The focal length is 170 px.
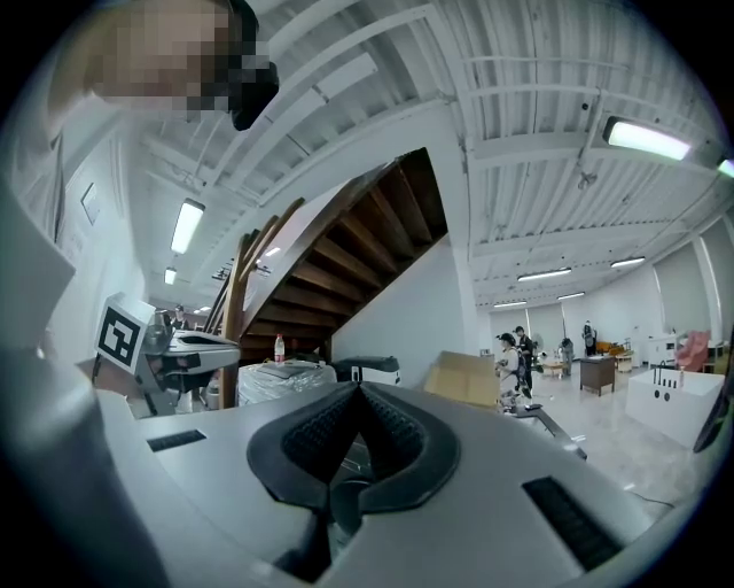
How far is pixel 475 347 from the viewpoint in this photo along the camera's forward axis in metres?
1.988

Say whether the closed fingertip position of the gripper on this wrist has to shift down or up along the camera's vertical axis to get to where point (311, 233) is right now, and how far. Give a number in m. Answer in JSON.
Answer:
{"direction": "up", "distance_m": 0.482}

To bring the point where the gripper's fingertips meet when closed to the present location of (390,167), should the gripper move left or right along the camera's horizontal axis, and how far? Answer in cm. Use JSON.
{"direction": "right", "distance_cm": 16.4}

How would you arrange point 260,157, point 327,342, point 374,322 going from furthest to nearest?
point 327,342, point 374,322, point 260,157

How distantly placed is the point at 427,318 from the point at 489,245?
4.978 ft

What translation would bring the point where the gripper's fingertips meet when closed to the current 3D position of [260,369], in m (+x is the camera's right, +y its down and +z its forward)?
(-0.695, 0.445, 0.899)

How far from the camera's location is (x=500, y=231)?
1.904 meters

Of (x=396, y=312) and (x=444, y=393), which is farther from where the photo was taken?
(x=396, y=312)

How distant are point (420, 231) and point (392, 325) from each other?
111.4cm

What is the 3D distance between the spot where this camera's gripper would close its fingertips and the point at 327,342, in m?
2.448

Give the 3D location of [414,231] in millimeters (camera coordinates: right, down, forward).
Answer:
(513, -666, 1712)

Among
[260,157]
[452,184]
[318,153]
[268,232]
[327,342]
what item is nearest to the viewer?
[260,157]

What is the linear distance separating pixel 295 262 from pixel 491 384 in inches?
66.16

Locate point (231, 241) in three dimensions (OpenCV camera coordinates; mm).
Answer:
(-1566, -621, 1670)

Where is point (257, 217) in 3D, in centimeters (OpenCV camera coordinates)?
(-98.6, -70.6, 135.1)

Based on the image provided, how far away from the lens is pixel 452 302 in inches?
70.93

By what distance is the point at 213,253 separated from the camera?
1.964 metres

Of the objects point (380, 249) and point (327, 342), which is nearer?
point (380, 249)

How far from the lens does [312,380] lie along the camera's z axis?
0.997 m

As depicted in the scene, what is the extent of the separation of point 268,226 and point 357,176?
90.6 cm

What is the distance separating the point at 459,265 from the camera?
1934 mm

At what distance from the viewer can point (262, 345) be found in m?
1.689

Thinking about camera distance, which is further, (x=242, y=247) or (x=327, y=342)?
(x=327, y=342)

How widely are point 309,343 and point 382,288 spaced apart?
50.37 inches

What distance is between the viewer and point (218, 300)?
176.7 centimetres

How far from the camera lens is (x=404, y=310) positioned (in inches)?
79.01

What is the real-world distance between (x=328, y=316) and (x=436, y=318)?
130.3 cm
